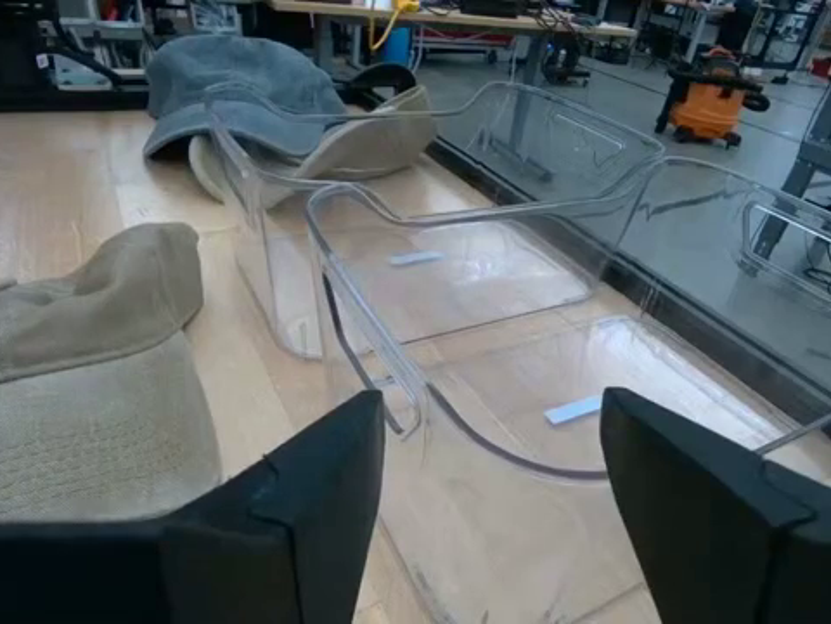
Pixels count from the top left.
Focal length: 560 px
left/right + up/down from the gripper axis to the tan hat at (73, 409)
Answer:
Left 6.4 in; down 2.5 in.
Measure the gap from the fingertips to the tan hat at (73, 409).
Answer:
~8.1 in.
